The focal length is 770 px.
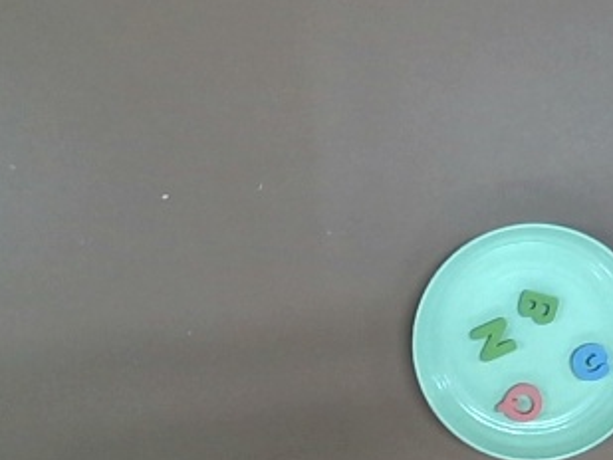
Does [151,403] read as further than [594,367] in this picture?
Yes

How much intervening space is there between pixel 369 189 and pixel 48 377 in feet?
1.061

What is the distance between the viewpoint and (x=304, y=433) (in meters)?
0.666

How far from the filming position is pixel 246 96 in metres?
0.665

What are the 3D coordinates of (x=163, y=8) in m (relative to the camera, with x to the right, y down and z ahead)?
(-0.117, -0.186, 0.676)

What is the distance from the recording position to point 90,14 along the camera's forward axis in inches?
27.04

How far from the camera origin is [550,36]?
0.619 meters

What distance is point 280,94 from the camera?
26.00 inches

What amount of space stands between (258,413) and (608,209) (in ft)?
1.133

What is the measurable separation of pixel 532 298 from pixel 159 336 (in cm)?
32.0

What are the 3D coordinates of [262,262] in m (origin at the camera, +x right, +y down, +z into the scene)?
(-0.035, 0.028, 0.667)

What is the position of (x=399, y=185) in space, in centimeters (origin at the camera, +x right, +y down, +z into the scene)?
(7.9, -3.8, 64.5)

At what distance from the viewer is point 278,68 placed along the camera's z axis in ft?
2.165

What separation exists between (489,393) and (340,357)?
13.0cm

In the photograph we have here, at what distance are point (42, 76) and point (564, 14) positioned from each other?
1.453 ft

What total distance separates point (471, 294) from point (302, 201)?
0.534 ft

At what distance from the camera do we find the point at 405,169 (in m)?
0.644

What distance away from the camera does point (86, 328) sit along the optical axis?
2.285 ft

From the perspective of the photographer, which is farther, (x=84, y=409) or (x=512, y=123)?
(x=84, y=409)

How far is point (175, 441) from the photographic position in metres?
0.686

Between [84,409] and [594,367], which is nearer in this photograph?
[594,367]
